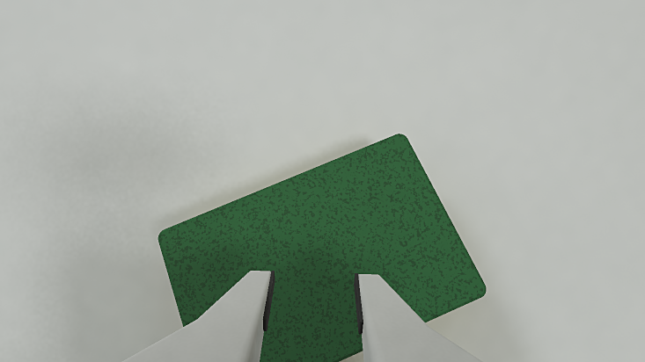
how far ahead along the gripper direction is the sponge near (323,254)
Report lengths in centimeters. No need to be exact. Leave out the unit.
3

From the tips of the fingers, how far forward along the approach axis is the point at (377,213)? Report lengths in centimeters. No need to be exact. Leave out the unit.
4

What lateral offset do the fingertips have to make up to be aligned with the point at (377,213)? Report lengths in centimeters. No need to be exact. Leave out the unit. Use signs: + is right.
+2

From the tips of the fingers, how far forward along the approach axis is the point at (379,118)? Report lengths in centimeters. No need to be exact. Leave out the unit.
10

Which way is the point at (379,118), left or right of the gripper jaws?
right

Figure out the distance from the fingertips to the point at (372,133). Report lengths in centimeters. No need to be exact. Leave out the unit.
10

